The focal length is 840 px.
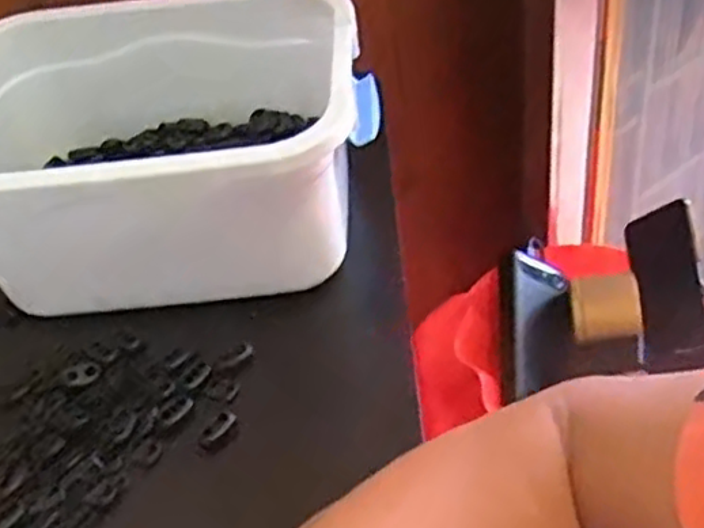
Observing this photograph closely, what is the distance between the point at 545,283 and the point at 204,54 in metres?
0.383

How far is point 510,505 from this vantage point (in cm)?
30.1

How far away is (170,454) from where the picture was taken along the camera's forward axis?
1.444ft

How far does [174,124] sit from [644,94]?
1.599 ft

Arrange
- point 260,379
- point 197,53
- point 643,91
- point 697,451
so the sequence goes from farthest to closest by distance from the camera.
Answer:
point 643,91 > point 197,53 > point 260,379 > point 697,451

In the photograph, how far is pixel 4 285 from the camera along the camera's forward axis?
50.9 centimetres

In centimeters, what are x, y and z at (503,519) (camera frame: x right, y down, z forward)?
(5.5, 9.1, 29.9)

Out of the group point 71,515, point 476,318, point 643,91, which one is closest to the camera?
point 71,515

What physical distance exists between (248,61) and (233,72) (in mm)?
14

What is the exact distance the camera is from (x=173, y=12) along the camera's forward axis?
537 millimetres

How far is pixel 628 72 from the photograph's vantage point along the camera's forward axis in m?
0.799

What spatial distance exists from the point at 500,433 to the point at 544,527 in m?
0.037

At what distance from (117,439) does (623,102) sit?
1.955ft

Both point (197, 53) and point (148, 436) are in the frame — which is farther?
point (197, 53)

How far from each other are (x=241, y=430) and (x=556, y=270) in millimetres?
427

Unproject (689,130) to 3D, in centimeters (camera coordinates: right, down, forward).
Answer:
(38.9, -15.3, 93.0)

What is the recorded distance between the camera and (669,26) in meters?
0.840

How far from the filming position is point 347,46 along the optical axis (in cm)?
49.5

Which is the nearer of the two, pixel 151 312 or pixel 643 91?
pixel 151 312

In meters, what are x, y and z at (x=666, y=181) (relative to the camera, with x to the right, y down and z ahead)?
(0.371, -0.098, 0.957)

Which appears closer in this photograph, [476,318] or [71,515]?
[71,515]

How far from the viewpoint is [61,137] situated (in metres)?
0.594

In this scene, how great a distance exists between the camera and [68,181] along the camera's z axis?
1.382ft
